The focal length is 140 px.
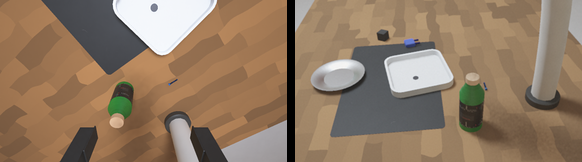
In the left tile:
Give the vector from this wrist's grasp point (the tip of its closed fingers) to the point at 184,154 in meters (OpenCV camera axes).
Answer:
(0.101, 0.143, 0.235)

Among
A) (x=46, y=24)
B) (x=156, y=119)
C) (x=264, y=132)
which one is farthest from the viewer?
(x=264, y=132)

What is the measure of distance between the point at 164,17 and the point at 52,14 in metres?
0.280

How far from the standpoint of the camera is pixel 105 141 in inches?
20.37

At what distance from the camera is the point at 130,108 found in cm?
32.8

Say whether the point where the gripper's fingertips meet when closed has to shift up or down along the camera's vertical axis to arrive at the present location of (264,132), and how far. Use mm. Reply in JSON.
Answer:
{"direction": "down", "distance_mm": 528}

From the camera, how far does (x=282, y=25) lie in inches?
13.96

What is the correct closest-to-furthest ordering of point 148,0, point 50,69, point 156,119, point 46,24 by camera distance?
point 148,0, point 46,24, point 50,69, point 156,119

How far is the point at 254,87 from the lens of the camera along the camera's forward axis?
0.430 m

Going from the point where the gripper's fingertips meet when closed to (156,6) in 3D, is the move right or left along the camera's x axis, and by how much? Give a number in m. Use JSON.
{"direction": "right", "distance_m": 0.032}

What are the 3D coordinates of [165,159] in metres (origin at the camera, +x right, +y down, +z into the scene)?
(0.091, 0.328, 0.565)

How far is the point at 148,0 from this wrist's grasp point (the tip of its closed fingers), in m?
0.323

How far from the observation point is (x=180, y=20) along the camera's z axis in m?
0.343

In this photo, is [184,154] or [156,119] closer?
[184,154]

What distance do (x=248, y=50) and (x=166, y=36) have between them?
23.8cm

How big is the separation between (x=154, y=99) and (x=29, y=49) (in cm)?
38.5

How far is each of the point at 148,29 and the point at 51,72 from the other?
30.6 centimetres

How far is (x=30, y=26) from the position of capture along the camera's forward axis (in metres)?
0.346

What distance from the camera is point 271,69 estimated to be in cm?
40.6

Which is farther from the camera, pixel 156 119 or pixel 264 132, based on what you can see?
pixel 264 132

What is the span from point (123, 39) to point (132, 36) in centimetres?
2.7

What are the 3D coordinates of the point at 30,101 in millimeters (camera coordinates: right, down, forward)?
(-365, 66, 439)

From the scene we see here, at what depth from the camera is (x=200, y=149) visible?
0.079 meters

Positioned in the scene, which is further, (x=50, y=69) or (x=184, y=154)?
(x=50, y=69)

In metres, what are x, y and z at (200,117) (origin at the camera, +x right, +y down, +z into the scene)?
(0.201, 0.127, 0.475)

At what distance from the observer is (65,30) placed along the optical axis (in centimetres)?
35.2

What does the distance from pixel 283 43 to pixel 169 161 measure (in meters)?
0.555
